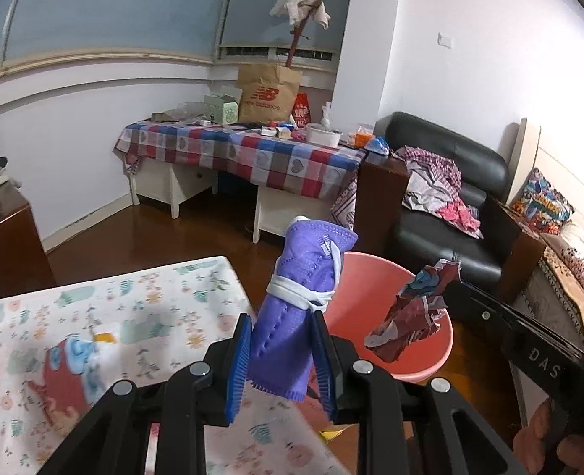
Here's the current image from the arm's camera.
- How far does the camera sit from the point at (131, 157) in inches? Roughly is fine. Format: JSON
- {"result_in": 49}
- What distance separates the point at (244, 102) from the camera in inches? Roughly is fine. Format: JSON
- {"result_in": 50}
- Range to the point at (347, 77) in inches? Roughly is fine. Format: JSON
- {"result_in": 50}
